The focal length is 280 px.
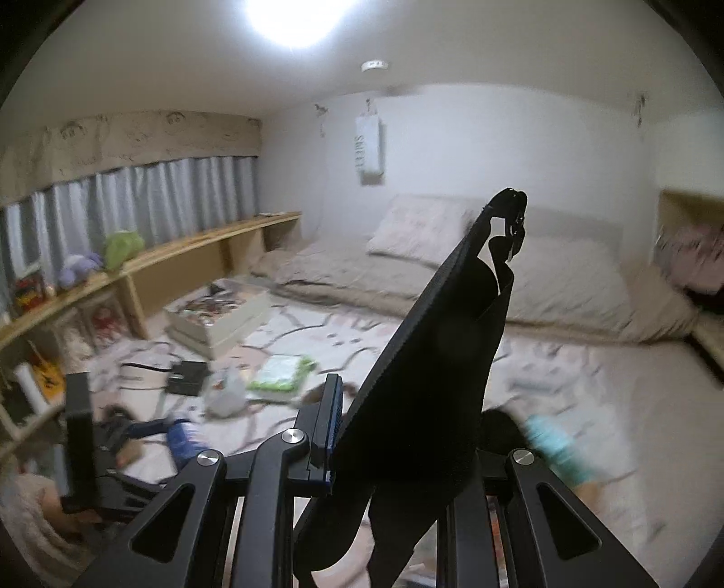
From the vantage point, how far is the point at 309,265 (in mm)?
1110

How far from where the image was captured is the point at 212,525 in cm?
4.6

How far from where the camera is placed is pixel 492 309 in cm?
7.1

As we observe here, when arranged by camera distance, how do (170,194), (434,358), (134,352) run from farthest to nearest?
1. (170,194)
2. (134,352)
3. (434,358)

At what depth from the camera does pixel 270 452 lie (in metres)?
0.071

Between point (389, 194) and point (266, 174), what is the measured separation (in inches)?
31.45

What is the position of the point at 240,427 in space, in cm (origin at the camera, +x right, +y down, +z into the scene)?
(-27.5, 25.6, 54.2)

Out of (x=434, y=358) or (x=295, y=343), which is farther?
(x=295, y=343)

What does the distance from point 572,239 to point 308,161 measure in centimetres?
137.4

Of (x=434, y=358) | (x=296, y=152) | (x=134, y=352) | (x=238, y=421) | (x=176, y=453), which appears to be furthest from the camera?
(x=296, y=152)

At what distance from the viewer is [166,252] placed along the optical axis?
79.8cm

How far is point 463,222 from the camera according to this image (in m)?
1.081

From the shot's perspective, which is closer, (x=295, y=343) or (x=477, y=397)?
(x=477, y=397)

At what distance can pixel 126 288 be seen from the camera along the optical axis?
2.240 feet

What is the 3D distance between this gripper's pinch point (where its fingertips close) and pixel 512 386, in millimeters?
626

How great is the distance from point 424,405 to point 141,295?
128.2 centimetres

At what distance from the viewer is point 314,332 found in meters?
0.921

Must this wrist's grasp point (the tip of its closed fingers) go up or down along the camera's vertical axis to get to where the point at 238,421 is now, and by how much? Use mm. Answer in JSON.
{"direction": "down", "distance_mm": 212}

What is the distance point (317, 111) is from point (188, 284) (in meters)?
1.119

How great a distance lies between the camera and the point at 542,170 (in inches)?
37.26

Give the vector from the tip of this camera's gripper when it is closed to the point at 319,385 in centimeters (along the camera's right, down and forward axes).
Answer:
(-10.7, 13.6, 51.1)

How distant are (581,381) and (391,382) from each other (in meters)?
0.782

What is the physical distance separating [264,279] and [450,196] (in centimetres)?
92.7

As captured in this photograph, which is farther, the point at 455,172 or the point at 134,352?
the point at 455,172

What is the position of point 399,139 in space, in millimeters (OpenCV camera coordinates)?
(164, -820, 1143)

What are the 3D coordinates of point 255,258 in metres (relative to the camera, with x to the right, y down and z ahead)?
(-0.530, -0.262, 1.271)

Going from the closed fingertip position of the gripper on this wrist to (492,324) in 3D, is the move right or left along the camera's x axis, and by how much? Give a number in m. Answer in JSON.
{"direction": "right", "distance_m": 0.034}
